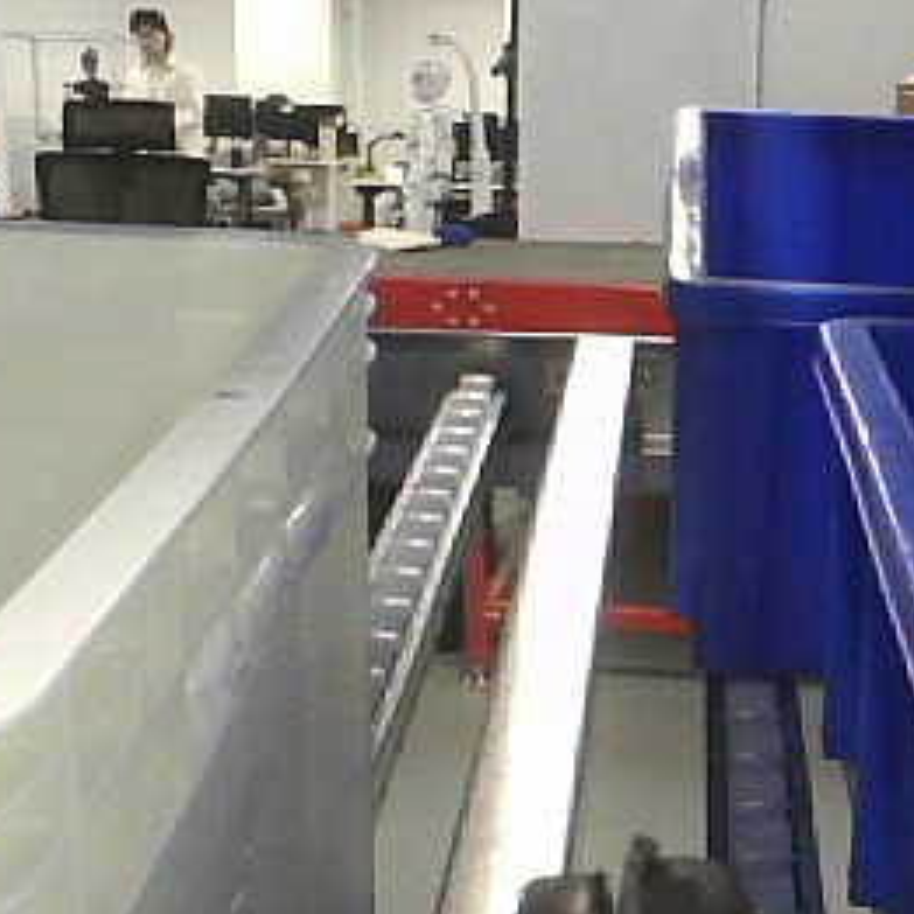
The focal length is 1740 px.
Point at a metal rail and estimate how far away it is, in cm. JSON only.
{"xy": [520, 810], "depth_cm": 55.8}
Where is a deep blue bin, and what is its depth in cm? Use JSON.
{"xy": [814, 218], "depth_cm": 100.2}
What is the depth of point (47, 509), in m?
0.46
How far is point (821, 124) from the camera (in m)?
1.00
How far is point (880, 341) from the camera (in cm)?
60.6
